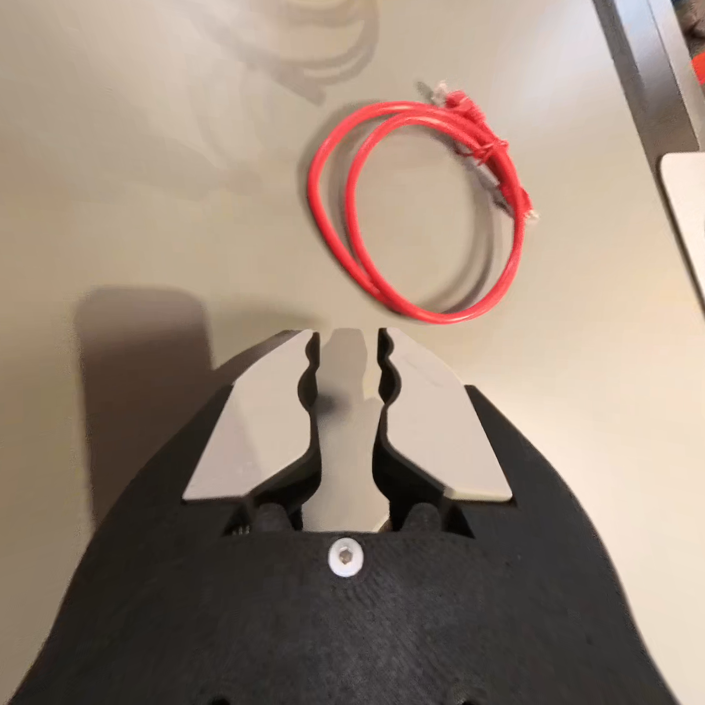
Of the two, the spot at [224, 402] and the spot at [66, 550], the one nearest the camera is the spot at [224, 402].
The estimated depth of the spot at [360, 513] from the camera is 15.2 centimetres.
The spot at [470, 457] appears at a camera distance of 7.1 centimetres.
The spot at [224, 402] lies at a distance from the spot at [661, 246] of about 41.7 centimetres.
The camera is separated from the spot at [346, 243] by 17.2 centimetres.
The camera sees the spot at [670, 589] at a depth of 22.5 centimetres.
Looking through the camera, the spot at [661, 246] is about 29.2 centimetres away.
